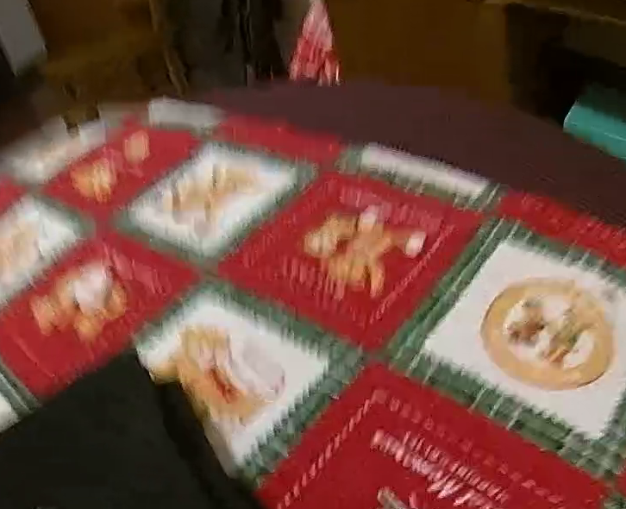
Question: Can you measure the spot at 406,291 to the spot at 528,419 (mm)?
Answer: ~78 mm

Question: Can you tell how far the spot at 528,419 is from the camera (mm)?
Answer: About 161 mm from the camera.

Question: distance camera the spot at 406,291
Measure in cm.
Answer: The depth is 22.0 cm.

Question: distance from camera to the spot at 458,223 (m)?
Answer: I'd estimate 0.248 m.

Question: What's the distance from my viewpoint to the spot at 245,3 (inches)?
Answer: Depth: 56.9 in.

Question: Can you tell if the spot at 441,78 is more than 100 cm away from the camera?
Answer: No.

